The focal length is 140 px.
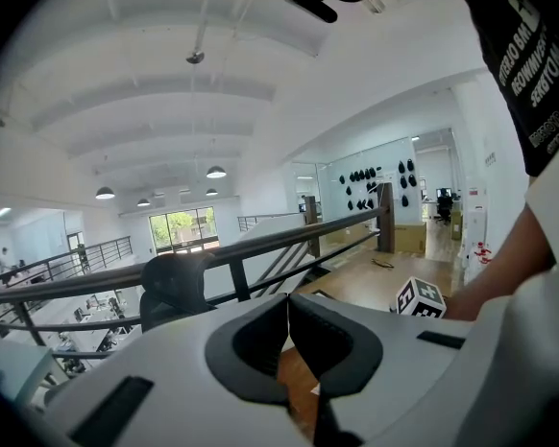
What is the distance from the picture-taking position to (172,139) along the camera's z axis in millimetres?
3179

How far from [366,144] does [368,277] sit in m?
3.529

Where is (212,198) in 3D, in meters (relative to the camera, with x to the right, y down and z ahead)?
(-2.703, -1.029, 5.560)

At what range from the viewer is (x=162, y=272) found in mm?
379

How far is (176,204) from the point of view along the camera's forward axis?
498.2 centimetres

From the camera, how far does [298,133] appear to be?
237.0 cm

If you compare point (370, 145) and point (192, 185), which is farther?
point (192, 185)

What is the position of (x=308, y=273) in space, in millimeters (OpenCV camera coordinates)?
(513, 893, 2446)

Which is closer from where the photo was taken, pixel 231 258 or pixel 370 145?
pixel 231 258

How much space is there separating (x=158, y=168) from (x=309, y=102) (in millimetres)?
5276

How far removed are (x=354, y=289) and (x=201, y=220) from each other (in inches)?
241.47

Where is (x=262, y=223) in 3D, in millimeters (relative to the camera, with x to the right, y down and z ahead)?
(-264, -8, 2266)

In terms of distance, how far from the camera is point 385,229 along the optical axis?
1378mm

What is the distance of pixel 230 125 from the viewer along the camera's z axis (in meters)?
3.448

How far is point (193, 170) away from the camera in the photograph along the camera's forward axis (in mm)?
5035

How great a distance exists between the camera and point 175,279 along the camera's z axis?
354 millimetres

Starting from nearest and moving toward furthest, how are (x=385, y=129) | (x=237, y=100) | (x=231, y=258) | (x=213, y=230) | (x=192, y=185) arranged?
(x=231, y=258)
(x=385, y=129)
(x=237, y=100)
(x=192, y=185)
(x=213, y=230)

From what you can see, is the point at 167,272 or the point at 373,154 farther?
the point at 373,154

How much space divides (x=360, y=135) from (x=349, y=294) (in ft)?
11.304

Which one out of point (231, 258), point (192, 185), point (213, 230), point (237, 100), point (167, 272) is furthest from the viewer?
point (213, 230)

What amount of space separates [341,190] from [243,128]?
3369 millimetres

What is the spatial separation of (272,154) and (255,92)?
144.8 cm

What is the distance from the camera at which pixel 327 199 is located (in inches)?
164.55
